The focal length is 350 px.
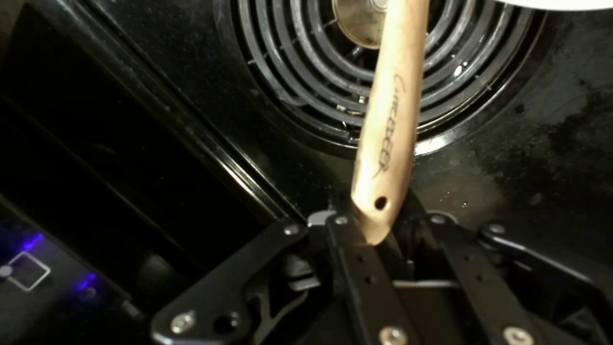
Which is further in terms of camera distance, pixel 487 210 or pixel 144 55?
pixel 487 210

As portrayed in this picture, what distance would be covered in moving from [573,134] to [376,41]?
0.169 metres

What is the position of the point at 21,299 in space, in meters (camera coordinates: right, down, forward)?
(-0.115, 0.050, 0.141)

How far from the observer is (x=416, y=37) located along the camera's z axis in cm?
13.0

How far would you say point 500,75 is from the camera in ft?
0.809

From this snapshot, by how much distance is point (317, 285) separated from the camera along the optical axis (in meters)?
0.123

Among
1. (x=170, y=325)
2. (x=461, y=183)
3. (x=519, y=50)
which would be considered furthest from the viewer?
(x=461, y=183)

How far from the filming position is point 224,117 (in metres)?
0.287

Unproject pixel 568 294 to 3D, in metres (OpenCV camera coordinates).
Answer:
(0.073, 0.034, 0.098)

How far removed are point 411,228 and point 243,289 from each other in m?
0.075

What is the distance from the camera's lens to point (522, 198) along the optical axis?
0.296 m

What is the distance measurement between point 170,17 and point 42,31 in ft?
0.276

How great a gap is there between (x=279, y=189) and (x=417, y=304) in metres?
0.231

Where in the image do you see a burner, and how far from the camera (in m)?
(321,81), 0.257 m

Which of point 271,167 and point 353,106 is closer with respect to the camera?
point 353,106

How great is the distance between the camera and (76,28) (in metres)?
0.249

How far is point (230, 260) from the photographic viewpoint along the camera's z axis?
0.344 feet

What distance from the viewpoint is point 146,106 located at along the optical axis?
0.266 meters
